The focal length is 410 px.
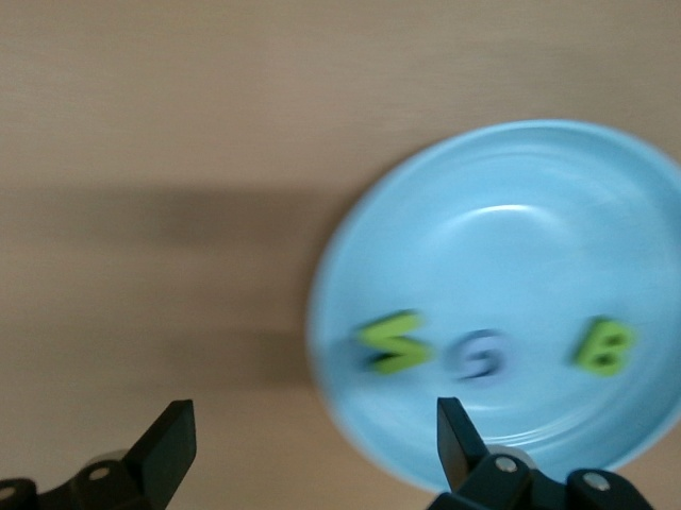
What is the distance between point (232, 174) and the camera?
203 millimetres

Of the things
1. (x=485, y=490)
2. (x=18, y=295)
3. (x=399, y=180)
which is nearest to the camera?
(x=485, y=490)

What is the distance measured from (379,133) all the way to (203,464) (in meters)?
0.214

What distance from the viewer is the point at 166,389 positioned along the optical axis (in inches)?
9.08

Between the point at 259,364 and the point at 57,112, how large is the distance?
16.0cm

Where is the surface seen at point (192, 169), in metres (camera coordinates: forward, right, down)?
(0.202, -0.074, -0.043)

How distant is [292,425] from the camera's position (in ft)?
0.778

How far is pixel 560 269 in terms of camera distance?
21.4 cm

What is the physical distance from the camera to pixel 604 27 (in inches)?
7.45

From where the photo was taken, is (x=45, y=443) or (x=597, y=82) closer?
(x=597, y=82)

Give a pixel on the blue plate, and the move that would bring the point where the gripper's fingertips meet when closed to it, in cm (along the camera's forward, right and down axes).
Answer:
(510,244), offset (4.6, 9.6, -6.6)

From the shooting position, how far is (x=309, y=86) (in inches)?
7.62

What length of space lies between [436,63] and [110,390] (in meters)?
0.245

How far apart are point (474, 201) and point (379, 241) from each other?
5.1cm

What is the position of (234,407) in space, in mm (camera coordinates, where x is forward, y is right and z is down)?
(234, -62, 86)

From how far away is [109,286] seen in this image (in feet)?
0.706

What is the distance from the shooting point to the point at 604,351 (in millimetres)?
220

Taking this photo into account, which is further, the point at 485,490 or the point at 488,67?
the point at 488,67
